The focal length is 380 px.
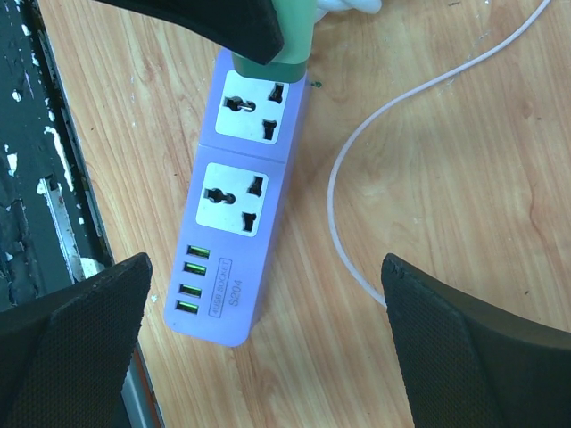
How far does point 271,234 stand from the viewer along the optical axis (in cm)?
20.3

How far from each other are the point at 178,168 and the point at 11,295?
0.14 meters

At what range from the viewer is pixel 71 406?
9.2 cm

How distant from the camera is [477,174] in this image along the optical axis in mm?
217

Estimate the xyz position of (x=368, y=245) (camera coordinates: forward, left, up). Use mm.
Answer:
(226, -48, -19)

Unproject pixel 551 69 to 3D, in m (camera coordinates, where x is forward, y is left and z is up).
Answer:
(0.210, -0.146, 0.080)

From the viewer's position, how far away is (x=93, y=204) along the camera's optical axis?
0.808ft

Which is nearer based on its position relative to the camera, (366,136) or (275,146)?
(275,146)

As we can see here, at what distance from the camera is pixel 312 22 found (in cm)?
11.2

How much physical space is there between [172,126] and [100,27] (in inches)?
3.12

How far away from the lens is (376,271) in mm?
226

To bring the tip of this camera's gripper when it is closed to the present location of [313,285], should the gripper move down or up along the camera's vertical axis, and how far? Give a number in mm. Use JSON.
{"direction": "down", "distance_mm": 24}

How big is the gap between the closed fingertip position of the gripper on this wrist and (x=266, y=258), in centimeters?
5.8

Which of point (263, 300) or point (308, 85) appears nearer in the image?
point (308, 85)

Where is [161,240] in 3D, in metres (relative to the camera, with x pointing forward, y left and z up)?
(0.240, 0.078, -0.016)

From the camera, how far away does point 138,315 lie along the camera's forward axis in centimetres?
13.4

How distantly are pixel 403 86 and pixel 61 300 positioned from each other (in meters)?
0.20

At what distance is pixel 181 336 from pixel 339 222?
122 millimetres

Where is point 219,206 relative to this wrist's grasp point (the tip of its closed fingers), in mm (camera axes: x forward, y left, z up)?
(54, 27, 23)

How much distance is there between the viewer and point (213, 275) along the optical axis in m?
0.20

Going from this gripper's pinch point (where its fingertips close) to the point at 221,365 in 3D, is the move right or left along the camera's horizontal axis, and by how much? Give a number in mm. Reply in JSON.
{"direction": "left", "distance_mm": 32}

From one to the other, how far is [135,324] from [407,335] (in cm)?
9.1

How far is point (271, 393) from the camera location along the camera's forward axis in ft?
0.78

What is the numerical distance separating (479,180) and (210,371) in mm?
197
